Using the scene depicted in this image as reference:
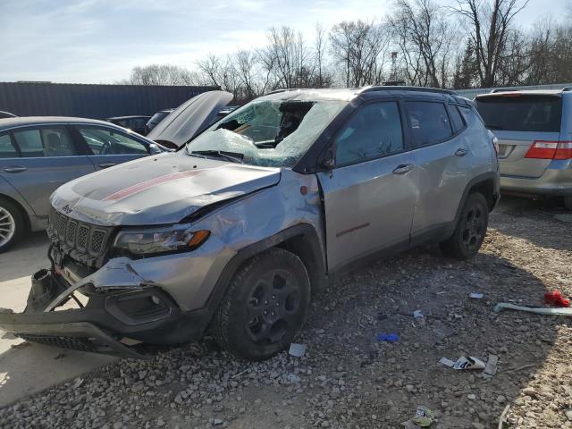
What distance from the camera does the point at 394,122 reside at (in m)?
3.72

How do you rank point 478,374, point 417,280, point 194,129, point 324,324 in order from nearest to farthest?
point 478,374
point 324,324
point 417,280
point 194,129

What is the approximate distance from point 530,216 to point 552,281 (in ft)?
8.77

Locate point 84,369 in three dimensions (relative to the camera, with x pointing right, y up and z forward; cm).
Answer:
(-132, -102, 292)

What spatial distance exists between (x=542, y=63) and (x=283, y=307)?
40620mm

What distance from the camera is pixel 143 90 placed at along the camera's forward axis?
840 inches

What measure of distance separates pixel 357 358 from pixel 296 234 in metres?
0.94

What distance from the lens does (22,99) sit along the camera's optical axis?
18.2m

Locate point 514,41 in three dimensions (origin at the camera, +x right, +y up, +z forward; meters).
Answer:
(18.91, 14.32, 36.84)

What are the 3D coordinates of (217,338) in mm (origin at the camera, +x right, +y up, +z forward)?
(-413, -748, 2688)

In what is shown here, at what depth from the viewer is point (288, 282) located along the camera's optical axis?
291 centimetres

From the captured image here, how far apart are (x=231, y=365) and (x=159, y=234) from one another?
3.52 feet

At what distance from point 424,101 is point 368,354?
93.4 inches

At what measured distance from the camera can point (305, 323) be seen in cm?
341

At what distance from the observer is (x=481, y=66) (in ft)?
126

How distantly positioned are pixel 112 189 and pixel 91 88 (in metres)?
19.5

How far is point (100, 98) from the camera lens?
66.5 ft

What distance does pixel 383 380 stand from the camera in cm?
275

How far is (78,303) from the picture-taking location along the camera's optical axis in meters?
2.56

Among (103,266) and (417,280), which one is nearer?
(103,266)

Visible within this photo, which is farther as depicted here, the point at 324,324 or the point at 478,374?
the point at 324,324

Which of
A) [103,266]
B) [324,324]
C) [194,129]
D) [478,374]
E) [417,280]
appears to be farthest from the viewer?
[194,129]

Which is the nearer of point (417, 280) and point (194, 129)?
point (417, 280)
